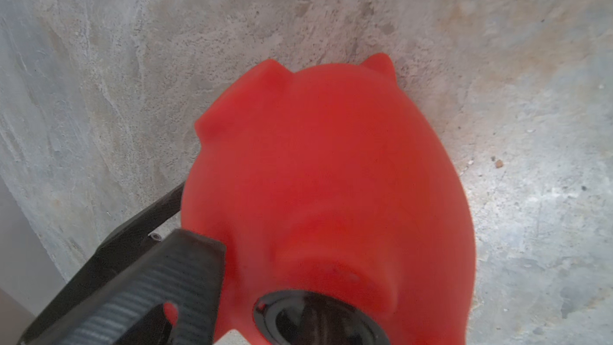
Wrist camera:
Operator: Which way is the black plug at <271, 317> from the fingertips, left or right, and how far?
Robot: left 1.5 centimeters
